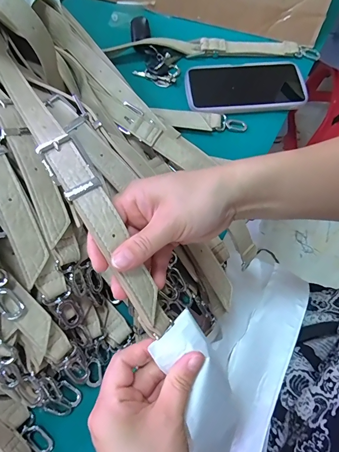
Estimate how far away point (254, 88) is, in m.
0.452
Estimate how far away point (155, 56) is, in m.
0.473
